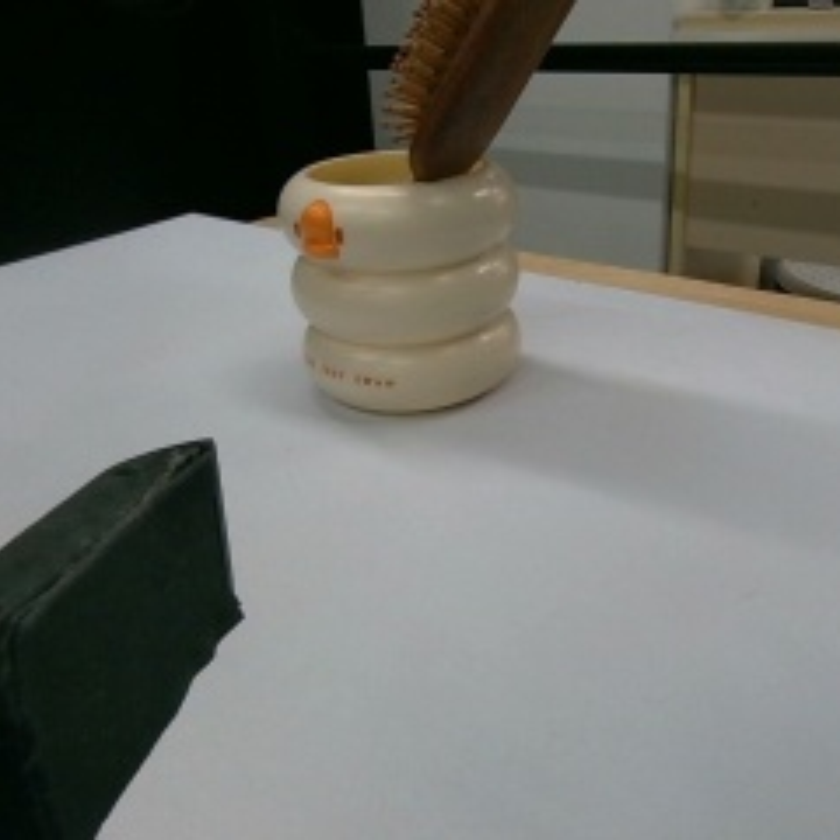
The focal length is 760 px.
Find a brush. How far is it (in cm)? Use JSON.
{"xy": [474, 43], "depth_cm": 25.9}
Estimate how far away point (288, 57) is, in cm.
146.4
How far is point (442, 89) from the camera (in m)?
0.268
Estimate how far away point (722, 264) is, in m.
1.706
